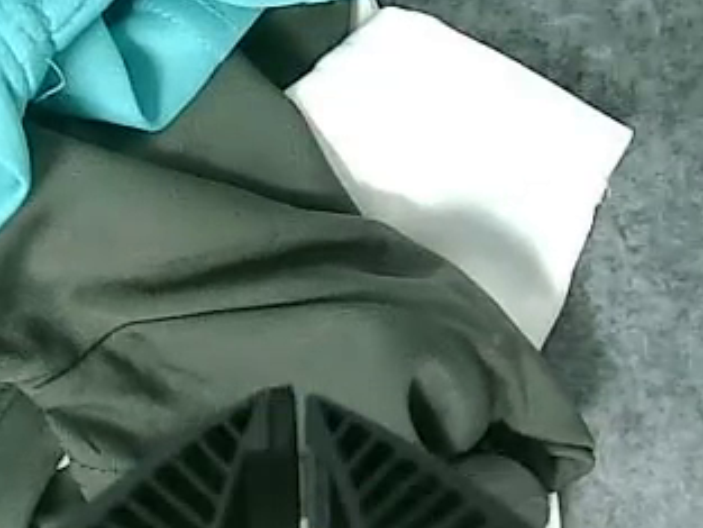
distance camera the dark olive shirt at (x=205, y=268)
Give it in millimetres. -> Roughly 221 mm.
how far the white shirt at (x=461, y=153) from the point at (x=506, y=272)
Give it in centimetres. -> Roughly 3.1 cm.
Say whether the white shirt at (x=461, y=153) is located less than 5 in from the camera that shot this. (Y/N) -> N.
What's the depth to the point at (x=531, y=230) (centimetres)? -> Roughly 24.2 cm.
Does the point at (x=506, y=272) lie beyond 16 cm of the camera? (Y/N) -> Y.
